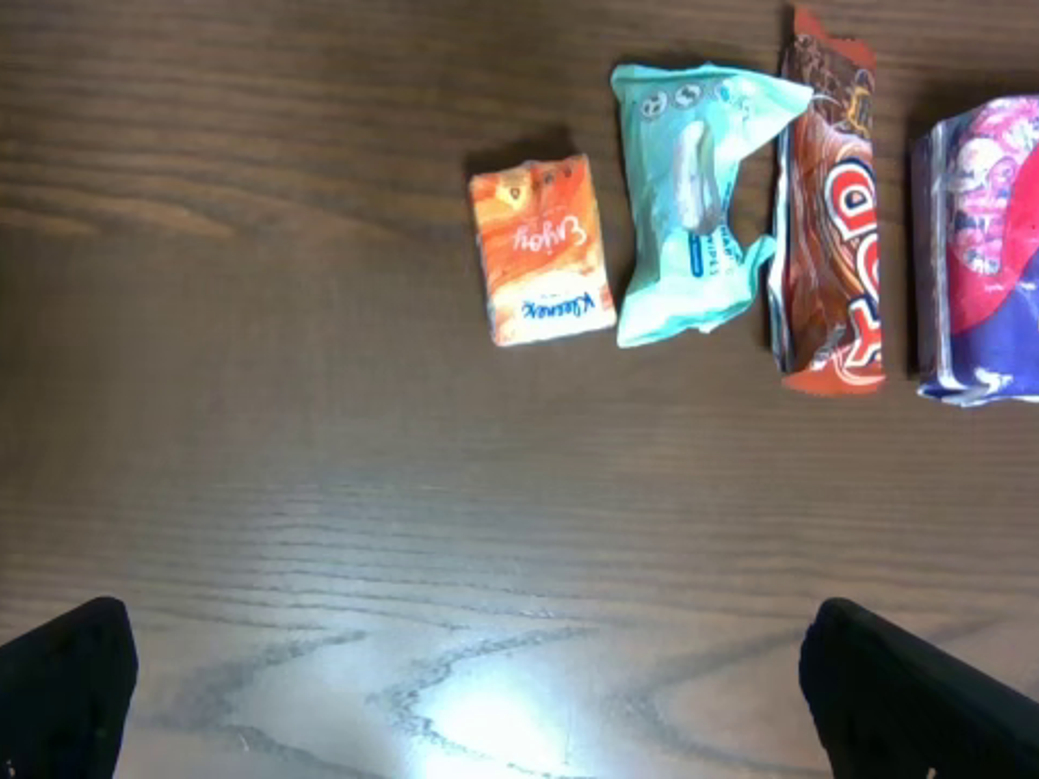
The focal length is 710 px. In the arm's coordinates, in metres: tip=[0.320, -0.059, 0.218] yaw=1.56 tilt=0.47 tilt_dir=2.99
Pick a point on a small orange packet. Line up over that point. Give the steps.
Small orange packet: pixel (531, 197)
Where the gripper would land: (429, 468)
Gap right in the image ≈ 0.041 m
Gap up in the image ≈ 0.116 m
Image right, in the arm's axes = (cos(yaw), sin(yaw)) = (cos(1.56), sin(1.56)) = (0.011, 1.000)
Image up, in the arm's axes = (-sin(yaw), cos(yaw)) = (-1.000, 0.011)
Move = gap right × image right + gap up × image up = 0.041 × (0.011, 1.000) + 0.116 × (-1.000, 0.011) = (-0.116, 0.042) m
Target = tip + move = (0.320, -0.059) + (-0.116, 0.042) = (0.204, -0.017) m
Distance to move = √((-0.116)² + 0.042²) = 0.123 m
Lined up already (within 0.02 m)? 0.123 ≥ 0.02, so no
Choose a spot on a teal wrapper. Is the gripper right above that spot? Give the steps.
Teal wrapper: pixel (708, 111)
Where the gripper would land: (429, 468)
Gap right in the image ≈ 0.110 m
Gap up in the image ≈ 0.150 m
Image right, in the arm's axes = (cos(yaw), sin(yaw)) = (cos(1.56), sin(1.56)) = (0.011, 1.000)
Image up, in the arm's axes = (-sin(yaw), cos(yaw)) = (-1.000, 0.011)
Move = gap right × image right + gap up × image up = 0.110 × (0.011, 1.000) + 0.150 × (-1.000, 0.011) = (-0.149, 0.112) m
Target = tip + move = (0.320, -0.059) + (-0.149, 0.112) = (0.171, 0.053) m
Distance to move = √((-0.149)² + 0.112²) = 0.186 m
Lined up (within 0.02 m)? 0.186 ≥ 0.02, so no
